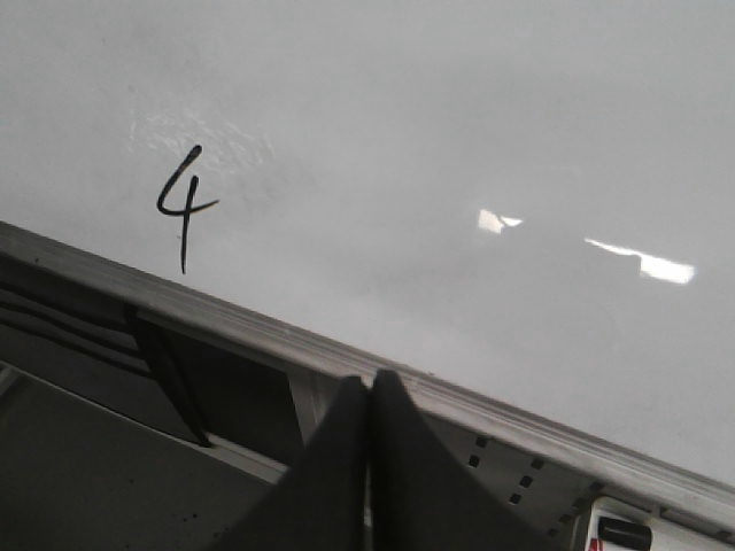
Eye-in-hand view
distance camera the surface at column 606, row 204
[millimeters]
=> Approx. 245 mm
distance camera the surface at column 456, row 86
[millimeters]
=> Approx. 257 mm
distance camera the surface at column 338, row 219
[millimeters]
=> Approx. 285 mm
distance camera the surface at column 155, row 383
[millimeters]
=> Approx. 544 mm
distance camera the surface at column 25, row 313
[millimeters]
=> Approx. 539 mm
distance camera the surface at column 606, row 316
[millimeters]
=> Approx. 251 mm
